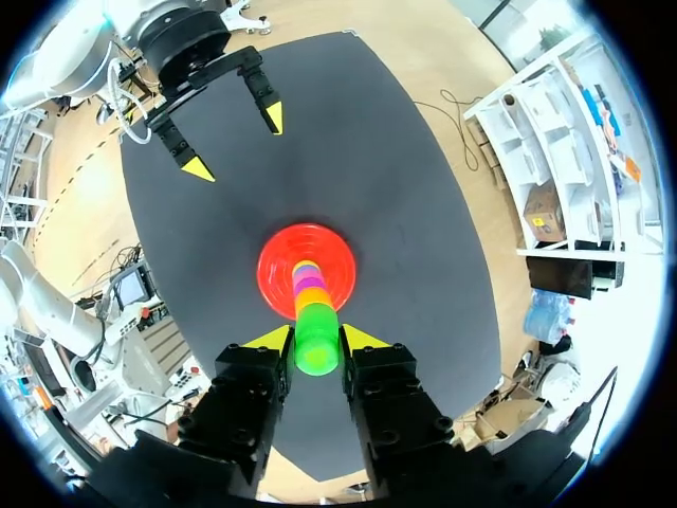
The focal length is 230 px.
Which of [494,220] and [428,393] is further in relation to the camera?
[494,220]

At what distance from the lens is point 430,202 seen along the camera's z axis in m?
0.40

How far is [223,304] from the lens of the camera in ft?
1.24

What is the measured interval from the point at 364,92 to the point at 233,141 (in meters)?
0.28

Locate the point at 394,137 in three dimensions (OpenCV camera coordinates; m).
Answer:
(0.136, -0.219, 0.391)

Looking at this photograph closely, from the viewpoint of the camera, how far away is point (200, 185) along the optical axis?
36.6cm

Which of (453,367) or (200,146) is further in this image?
(453,367)

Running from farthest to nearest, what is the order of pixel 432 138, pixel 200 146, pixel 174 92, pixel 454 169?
pixel 454 169 → pixel 432 138 → pixel 200 146 → pixel 174 92

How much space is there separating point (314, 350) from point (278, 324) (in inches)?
12.48

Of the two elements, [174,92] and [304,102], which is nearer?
[174,92]

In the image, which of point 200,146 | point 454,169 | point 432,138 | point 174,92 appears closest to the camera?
point 174,92

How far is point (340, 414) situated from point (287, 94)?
2.284ft

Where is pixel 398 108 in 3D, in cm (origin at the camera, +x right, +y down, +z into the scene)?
(15.3, -29.3, 38.8)

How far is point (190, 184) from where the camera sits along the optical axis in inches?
14.32

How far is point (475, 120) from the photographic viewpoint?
111.7 cm

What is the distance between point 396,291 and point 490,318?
0.29 m

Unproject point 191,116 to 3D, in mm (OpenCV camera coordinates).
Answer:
(-285, -279, 355)

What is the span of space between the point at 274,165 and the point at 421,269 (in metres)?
0.34

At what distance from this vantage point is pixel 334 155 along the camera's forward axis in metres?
0.38

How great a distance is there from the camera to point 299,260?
362 millimetres

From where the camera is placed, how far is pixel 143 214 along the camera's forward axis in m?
0.35

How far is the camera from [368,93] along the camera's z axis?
38.2 cm

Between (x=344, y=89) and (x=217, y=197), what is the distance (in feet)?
1.09
